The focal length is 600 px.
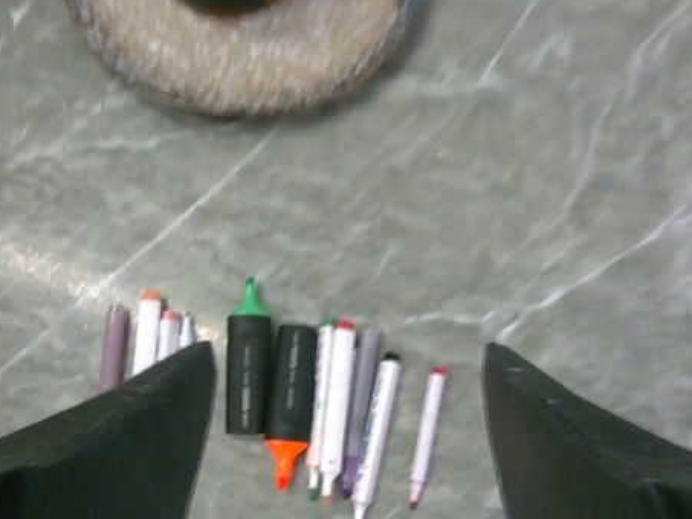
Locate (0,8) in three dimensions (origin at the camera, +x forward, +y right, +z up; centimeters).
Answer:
(46.8, -26.1, 19.0)

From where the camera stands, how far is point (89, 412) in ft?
0.33

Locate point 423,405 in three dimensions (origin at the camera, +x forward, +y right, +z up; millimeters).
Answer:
(377, 50, -93)

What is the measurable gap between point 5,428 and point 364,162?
289 millimetres

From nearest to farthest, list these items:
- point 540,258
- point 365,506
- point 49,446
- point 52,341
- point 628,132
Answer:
1. point 49,446
2. point 365,506
3. point 52,341
4. point 540,258
5. point 628,132

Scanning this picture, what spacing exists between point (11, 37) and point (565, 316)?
452 millimetres

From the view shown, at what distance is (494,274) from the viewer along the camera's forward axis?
411mm

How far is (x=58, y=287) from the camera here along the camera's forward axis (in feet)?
1.30

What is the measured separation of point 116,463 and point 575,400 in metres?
0.08

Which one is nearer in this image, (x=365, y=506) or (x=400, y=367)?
(x=365, y=506)

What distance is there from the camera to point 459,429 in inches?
14.78

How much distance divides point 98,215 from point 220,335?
12.0 centimetres

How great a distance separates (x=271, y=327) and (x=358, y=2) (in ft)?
0.86

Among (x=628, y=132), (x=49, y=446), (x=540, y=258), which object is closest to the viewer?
(x=49, y=446)

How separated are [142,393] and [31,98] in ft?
1.34

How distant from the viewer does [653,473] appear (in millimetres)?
69

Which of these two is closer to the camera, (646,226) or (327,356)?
(327,356)

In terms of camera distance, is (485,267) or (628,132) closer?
(485,267)

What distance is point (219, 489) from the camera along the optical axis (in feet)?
1.18

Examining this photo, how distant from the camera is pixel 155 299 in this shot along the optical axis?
1.267 feet

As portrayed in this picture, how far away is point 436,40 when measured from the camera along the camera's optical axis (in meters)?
0.47

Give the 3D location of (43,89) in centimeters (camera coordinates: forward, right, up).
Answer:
(44.6, -21.9, 12.3)

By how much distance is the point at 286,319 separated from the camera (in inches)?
15.56
